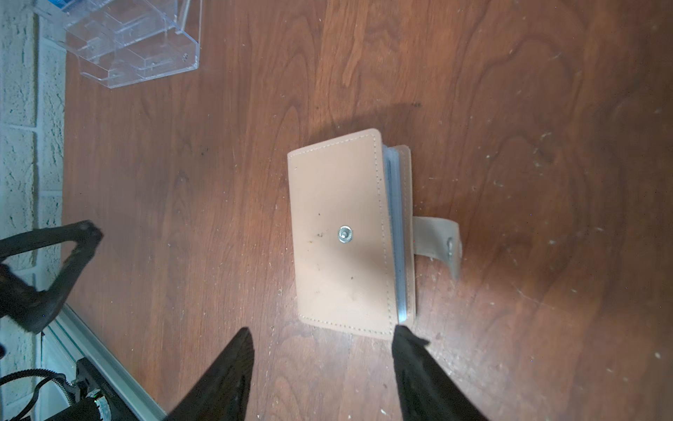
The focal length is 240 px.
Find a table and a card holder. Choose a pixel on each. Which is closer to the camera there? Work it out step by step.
Table: at (182, 219), depth ≈ 25.8 cm
Card holder: at (339, 204), depth ≈ 13.0 cm
Comparison: 13.0 < 25.8
Answer: card holder
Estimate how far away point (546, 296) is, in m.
0.117
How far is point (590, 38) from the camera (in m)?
0.107
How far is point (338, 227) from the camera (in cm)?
13.0
